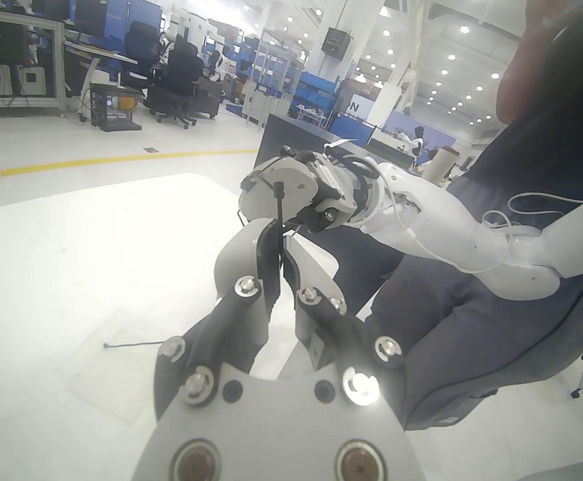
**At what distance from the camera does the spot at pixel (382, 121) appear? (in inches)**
228.2 in

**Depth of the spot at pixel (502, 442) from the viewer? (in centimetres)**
105.6 cm

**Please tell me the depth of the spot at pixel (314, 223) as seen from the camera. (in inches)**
7.4 in

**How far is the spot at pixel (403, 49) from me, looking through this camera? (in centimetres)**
549.1 cm

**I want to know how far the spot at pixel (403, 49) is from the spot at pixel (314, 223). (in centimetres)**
805.0 cm

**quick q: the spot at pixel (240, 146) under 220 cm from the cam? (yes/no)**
No

